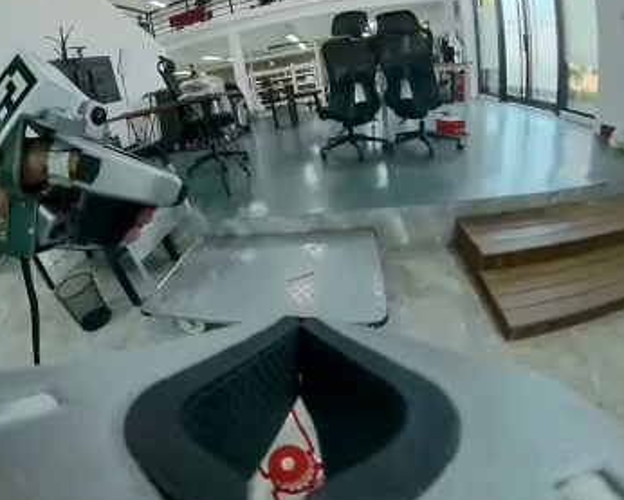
> What distance is the surface at [433, 300] from the camera at, in metres? A rough figure will do.
Its depth is about 1.3m.
> Where in the image do you see a cart, and how far from the camera (in metres)?
[273, 282], 1.2m
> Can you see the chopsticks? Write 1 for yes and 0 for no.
0
